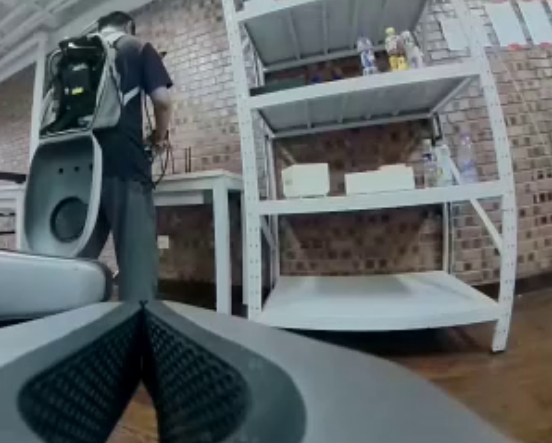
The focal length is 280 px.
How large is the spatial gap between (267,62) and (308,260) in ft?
3.878

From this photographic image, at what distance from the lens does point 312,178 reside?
1150 mm

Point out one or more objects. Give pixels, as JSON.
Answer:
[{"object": "backpack", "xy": [110, 117]}]

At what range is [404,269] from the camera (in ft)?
5.266

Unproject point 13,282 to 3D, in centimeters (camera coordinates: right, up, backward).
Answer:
(-9.8, -3.0, -7.8)

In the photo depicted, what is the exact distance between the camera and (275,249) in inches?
65.27

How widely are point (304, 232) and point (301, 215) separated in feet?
0.312

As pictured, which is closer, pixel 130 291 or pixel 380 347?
pixel 130 291

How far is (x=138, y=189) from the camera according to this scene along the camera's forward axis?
0.995 meters

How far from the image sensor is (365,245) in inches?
64.42

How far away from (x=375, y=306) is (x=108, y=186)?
45.17 inches

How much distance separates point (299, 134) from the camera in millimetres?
1667

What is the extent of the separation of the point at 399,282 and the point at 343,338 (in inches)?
15.46

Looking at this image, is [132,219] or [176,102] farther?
[176,102]

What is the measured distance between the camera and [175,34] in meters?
1.732

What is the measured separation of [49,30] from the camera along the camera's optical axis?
184.1 cm

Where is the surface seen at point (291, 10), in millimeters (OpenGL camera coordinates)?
(144, 908, -1093)

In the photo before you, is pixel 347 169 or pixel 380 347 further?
pixel 347 169
